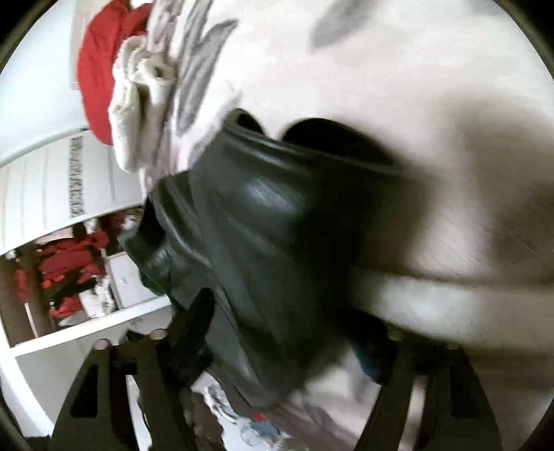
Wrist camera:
Distance (the surface at 367,349, the surface at 373,277)	1.4 inches
line length the surface at 439,350 to the surface at 393,237	2.2 inches
the surface at 379,298 z-depth	3.6 inches
